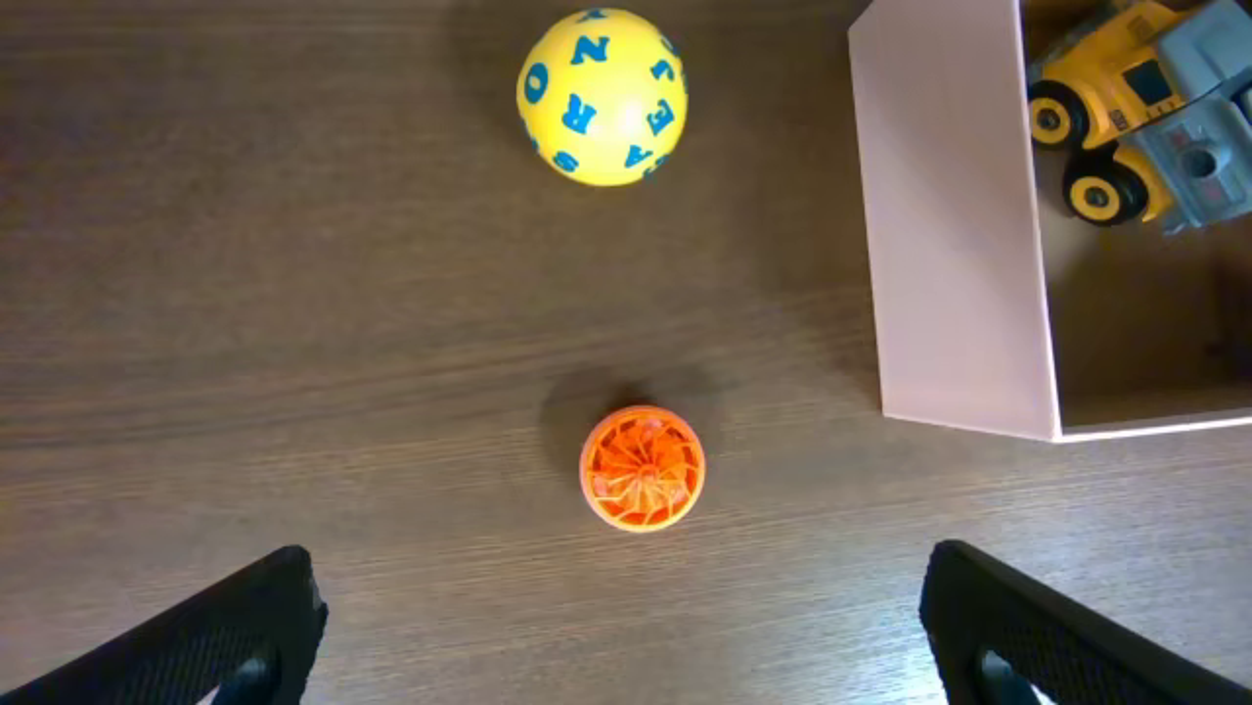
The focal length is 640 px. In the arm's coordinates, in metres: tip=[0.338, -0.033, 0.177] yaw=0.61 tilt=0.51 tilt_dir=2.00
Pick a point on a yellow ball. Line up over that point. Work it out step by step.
Yellow ball: pixel (601, 81)
Spot straight below the gripper: (584, 455)
Error right in the image ≈ 0.003 m
Error up in the image ≈ 0.136 m
Image right, in the arm's axes = (cos(yaw), sin(yaw)) = (cos(0.61), sin(0.61)) = (0.820, 0.573)
Image up, in the arm's axes = (-sin(yaw), cos(yaw)) = (-0.573, 0.820)
Move = error right · image right + error up · image up = 0.003 · (0.820, 0.573) + 0.136 · (-0.573, 0.820) = (-0.075, 0.113) m
Goal = tip + move = (0.338, -0.033) + (-0.075, 0.113) = (0.263, 0.080) m
Distance to move = √((-0.075)² + 0.113²) = 0.136 m
Lined up before the move (within 0.02 m)? 0.136 ≥ 0.02, so no
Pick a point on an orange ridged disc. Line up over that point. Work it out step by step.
Orange ridged disc: pixel (640, 470)
Spot straight below the gripper: (584, 455)
Error right in the image ≈ 0.023 m
Error up in the image ≈ -0.005 m
Image right, in the arm's axes = (cos(yaw), sin(yaw)) = (cos(0.61), sin(0.61)) = (0.820, 0.573)
Image up, in the arm's axes = (-sin(yaw), cos(yaw)) = (-0.573, 0.820)
Move = error right · image right + error up · image up = 0.023 · (0.820, 0.573) + (-0.005) · (-0.573, 0.820) = (0.022, 0.009) m
Goal = tip + move = (0.338, -0.033) + (0.022, 0.009) = (0.360, -0.024) m
Distance to move = √(0.022² + 0.009²) = 0.024 m
Lined up before the move (within 0.02 m)? 0.024 ≥ 0.02, so no
